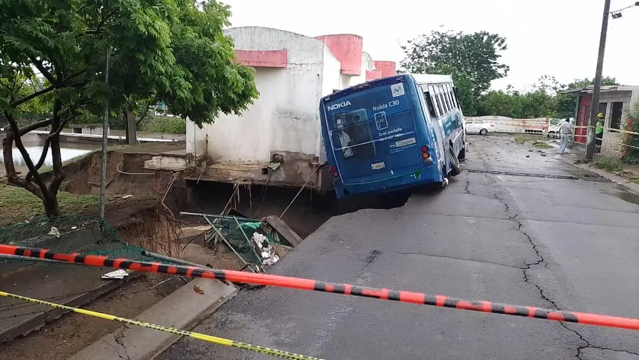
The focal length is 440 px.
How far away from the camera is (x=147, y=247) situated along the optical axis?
263 inches

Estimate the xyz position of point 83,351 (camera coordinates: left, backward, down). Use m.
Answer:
(1.92, -3.60, 1.40)

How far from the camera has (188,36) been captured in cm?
570

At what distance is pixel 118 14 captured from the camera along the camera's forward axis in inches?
182

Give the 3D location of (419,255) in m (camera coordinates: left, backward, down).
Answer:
(-1.36, -6.00, 1.03)

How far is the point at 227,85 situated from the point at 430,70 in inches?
1410

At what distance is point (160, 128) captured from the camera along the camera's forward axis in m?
31.1

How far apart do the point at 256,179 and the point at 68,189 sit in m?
6.41

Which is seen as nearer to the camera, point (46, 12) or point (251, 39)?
point (46, 12)

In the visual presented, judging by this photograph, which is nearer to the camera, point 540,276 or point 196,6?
point 540,276

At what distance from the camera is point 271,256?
671cm

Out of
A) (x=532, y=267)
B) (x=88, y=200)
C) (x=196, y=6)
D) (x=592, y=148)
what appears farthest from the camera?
(x=592, y=148)

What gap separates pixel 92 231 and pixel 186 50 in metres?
2.86

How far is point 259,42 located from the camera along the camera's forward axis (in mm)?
12555

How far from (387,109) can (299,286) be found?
702 centimetres

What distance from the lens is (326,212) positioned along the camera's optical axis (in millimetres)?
13484

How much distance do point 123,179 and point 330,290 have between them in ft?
43.0

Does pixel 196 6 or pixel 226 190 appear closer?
pixel 196 6

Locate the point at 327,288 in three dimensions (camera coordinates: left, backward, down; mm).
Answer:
(-49, -2559, 629)

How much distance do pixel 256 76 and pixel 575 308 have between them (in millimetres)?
10305

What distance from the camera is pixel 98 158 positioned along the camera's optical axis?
14.7 m

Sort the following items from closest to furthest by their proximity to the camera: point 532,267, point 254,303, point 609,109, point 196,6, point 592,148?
point 254,303
point 532,267
point 196,6
point 592,148
point 609,109

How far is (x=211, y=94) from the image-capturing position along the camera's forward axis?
257 inches
